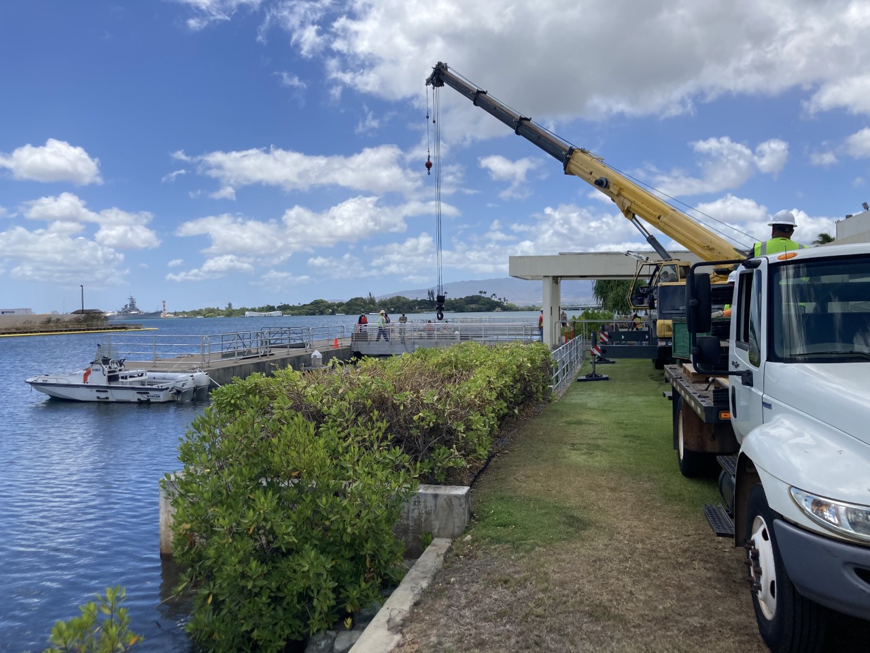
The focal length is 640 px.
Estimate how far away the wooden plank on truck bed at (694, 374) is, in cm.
700.8
